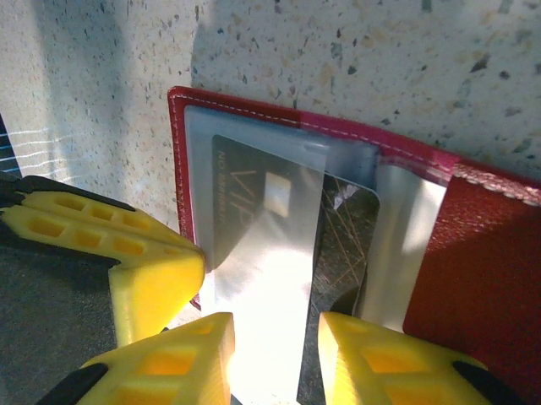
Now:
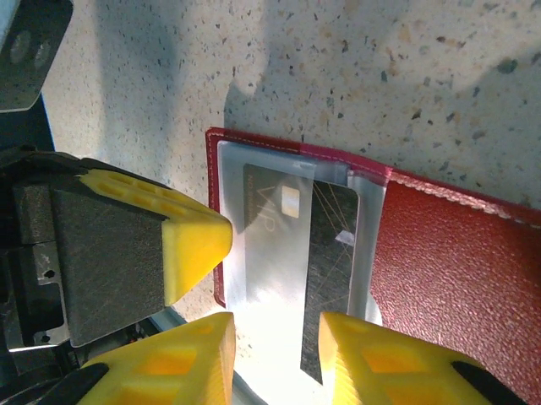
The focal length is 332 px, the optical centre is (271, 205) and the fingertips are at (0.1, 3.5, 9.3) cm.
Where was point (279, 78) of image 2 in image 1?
[260, 19]
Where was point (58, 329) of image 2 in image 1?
out of view
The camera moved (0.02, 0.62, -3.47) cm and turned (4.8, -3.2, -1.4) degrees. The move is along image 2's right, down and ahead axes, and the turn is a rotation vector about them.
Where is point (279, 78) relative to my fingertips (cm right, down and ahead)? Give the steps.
In image 1: (260, 19)
Lens distortion: small
Without the rotation = (260, 19) rotated by (-4.8, 3.2, 1.4) degrees = (283, 54)
Shift in y = 54 − 78 = -24 px
Pixels from centre = 54 − 205 = -151 px
Depth = (focal length × move down − pixels from centre × move ahead) / shift = (332 × 0.62 − (-151) × (-3.47)) / (-24) = (205.84 − 523.97) / (-24) = -318.13 / (-24) = 13.3 cm
Right of the camera = (x − centre x) × depth / focal length = (279 − 271) × 13.3 / 332 = 0.3 cm
Down from the camera = (y − centre y) × depth / focal length = (78 − 205) × 13.3 / 332 = -5.1 cm
Offset = (right, down, depth) − fingertips = (0.3, -5.1, 13.3) − (0.1, 3.5, 9.3) = (0.2, -8.6, 4.0) cm
Between the fingers? no
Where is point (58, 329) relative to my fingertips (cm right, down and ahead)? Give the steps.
In image 1: out of view, so can't triangulate
Estimated depth ≈ 12.0 cm
Right of the camera = (x − centre x) × depth / focal length = (58 − 271) × 12.0 / 332 = -7.7 cm
Down from the camera = (y − centre y) × depth / focal length = (329 − 205) × 12.0 / 332 = 4.5 cm
Offset = (right, down, depth) − fingertips = (-7.7, 4.5, 12.0) − (0.1, 3.5, 9.3) = (-7.8, 1.0, 2.7) cm
Between the fingers? no
